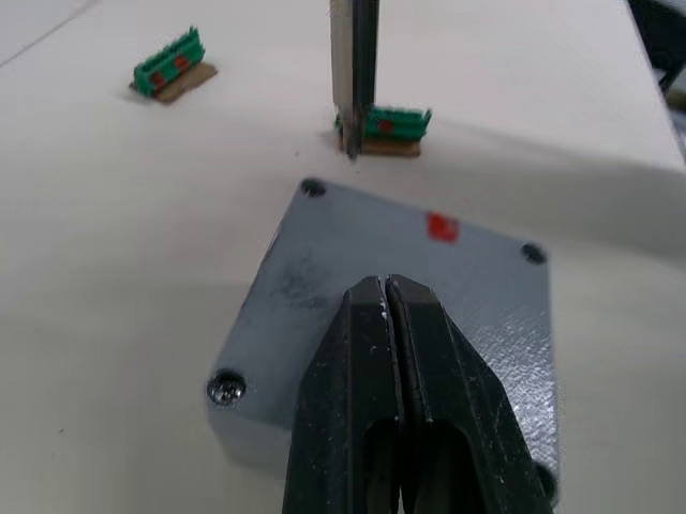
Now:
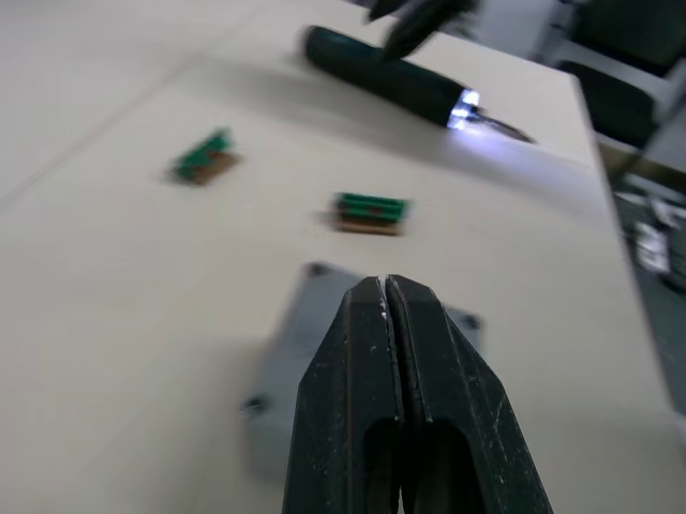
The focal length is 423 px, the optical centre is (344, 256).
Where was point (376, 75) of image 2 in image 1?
out of view
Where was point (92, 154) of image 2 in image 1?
[24, 68]
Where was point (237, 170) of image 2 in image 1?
[210, 83]
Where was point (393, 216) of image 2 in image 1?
[406, 133]
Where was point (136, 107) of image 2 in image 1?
[78, 9]
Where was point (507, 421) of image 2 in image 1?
on the gripper
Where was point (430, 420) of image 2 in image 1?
on the gripper
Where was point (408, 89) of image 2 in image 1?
out of view
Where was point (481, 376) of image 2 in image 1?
on the gripper
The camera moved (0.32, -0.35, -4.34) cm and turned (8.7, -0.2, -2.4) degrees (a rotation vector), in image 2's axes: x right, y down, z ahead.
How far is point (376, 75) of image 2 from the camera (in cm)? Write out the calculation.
In image 1: out of view, so can't triangulate
Depth ≈ 37.4 cm
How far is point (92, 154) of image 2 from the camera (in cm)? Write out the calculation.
In image 1: (24, 68)
Lens distortion: too large to triangulate
Depth ≈ 26.3 cm
